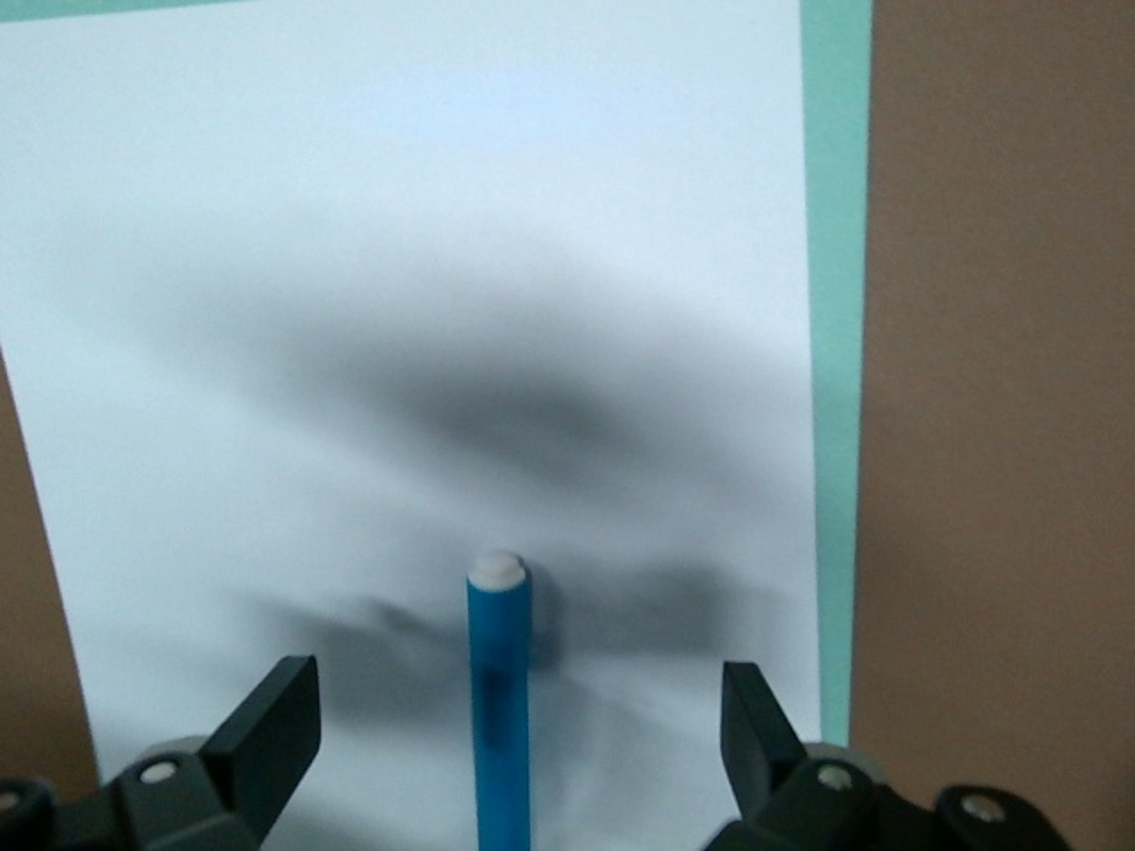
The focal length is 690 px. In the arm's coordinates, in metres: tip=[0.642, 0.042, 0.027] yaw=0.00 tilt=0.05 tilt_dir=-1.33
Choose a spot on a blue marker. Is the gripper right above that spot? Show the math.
Blue marker: at (499, 584)
Where the gripper would land: (529, 639)
Gap right in the image ≈ -0.008 m
Gap up in the image ≈ 0.015 m
Image right, in the arm's axes = (cos(yaw), sin(yaw)) = (cos(0.00), sin(0.00)) = (1.000, 0.000)
Image up, in the arm's axes = (-sin(yaw), cos(yaw)) = (0.000, 1.000)
Move = gap right * image right + gap up * image up = -0.008 * (1.000, 0.000) + 0.015 * (0.000, 1.000) = (-0.008, 0.015) m
Target = tip + move = (0.642, 0.042) + (-0.008, 0.015) = (0.634, 0.057) m
Distance to move = sqrt((-0.008)^2 + 0.015^2) = 0.017 m
Lined up (within 0.02 m)? 0.017 < 0.02, so yes
